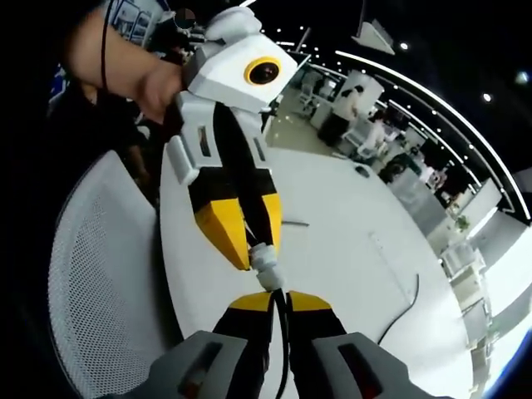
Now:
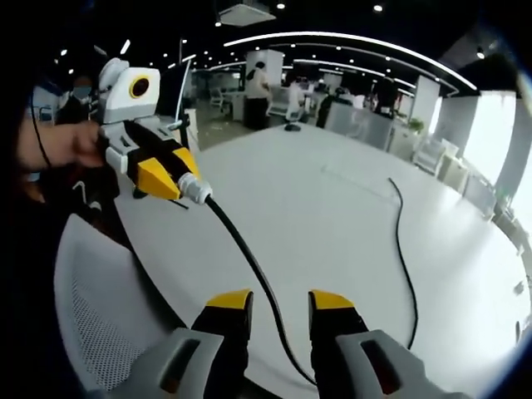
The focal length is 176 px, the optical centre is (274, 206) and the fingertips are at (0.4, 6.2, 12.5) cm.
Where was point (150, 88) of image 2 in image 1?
[275, 82]
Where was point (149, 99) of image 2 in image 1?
[265, 94]
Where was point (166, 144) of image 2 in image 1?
[258, 173]
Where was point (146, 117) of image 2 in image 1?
[248, 113]
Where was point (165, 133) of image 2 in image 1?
[262, 153]
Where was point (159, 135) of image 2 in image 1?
[253, 156]
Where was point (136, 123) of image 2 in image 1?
[232, 114]
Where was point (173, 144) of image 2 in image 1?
[266, 179]
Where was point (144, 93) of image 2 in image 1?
[264, 84]
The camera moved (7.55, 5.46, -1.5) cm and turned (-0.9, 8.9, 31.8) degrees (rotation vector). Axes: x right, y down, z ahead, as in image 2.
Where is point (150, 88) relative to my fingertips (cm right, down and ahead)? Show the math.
Same point in image 1: (275, 82)
Lens distortion: too large to triangulate
Depth by eye ≈ 13.6 cm
Right of the camera ≈ -14.9 cm
Down from the camera ≈ -14.3 cm
Offset = (right, down, depth) − fingertips = (-14.9, -14.3, 13.6) − (0.4, 6.2, 12.5) = (-15.3, -20.5, 1.1) cm
Between the fingers? no
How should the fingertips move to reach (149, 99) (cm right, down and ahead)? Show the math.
Same point in image 1: (265, 94)
Lens distortion: too large to triangulate
Depth by eye ≈ 14.3 cm
Right of the camera ≈ -15.2 cm
Down from the camera ≈ -13.1 cm
Offset = (right, down, depth) − fingertips = (-15.2, -13.1, 14.3) − (0.4, 6.2, 12.5) = (-15.6, -19.3, 1.8) cm
Between the fingers? no
